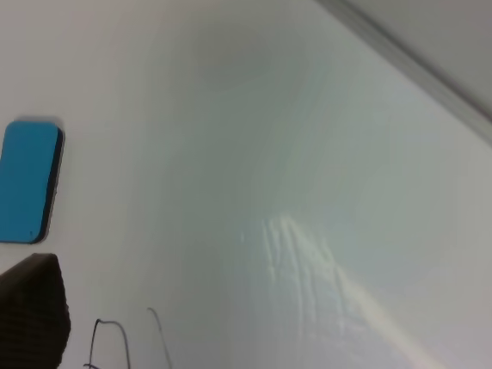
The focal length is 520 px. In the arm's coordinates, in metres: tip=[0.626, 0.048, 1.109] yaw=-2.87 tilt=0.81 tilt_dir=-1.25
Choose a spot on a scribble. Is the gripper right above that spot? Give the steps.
Scribble: pixel (126, 338)
Where the gripper would land: (289, 363)
Error right in the picture ≈ -0.132 m
Error up in the picture ≈ 0.020 m
Picture right, in the arm's axes = (cos(yaw), sin(yaw)) = (cos(-2.87), sin(-2.87)) = (-0.963, -0.268)
Picture up, in the arm's axes = (-sin(yaw), cos(yaw)) = (0.268, -0.963)
Move = error right × picture right + error up × picture up = -0.132 × (-0.963, -0.268) + 0.020 × (0.268, -0.963) = (0.132, 0.016) m
Goal = tip + move = (0.626, 0.048) + (0.132, 0.016) = (0.758, 0.064) m
Distance to move = √(0.132² + 0.016²) = 0.133 m
Lined up (within 0.02 m)? 0.133 ≥ 0.02, so no
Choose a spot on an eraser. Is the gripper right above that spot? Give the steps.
Eraser: pixel (30, 182)
Where the gripper would land: (289, 363)
Error right in the picture ≈ -0.229 m
Error up in the picture ≈ 0.154 m
Picture right, in the arm's axes = (cos(yaw), sin(yaw)) = (cos(-2.87), sin(-2.87)) = (-0.963, -0.268)
Picture up, in the arm's axes = (-sin(yaw), cos(yaw)) = (0.268, -0.963)
Move = error right × picture right + error up × picture up = -0.229 × (-0.963, -0.268) + 0.154 × (0.268, -0.963) = (0.262, -0.087) m
Goal = tip + move = (0.626, 0.048) + (0.262, -0.087) = (0.888, -0.039) m
Distance to move = √(0.262² + (-0.087)²) = 0.276 m
Lined up (within 0.02 m)? 0.276 ≥ 0.02, so no
